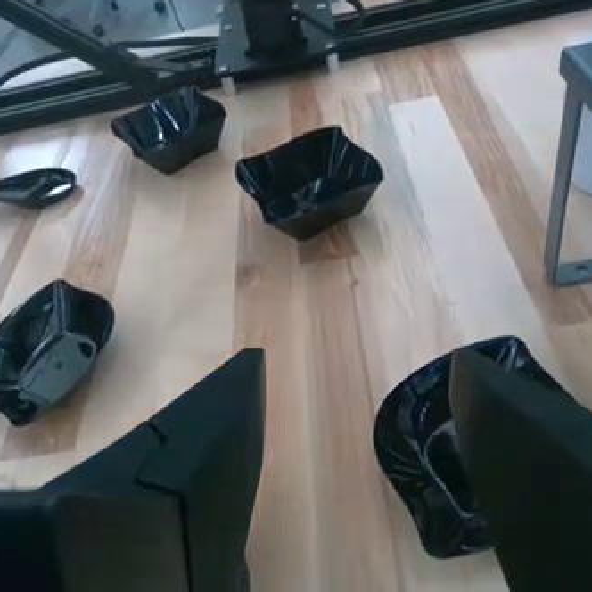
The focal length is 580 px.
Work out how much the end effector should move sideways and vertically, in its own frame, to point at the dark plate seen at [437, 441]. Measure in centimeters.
right by 4.8, down by 10.6
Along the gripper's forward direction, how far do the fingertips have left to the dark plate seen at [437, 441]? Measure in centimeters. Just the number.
12.5
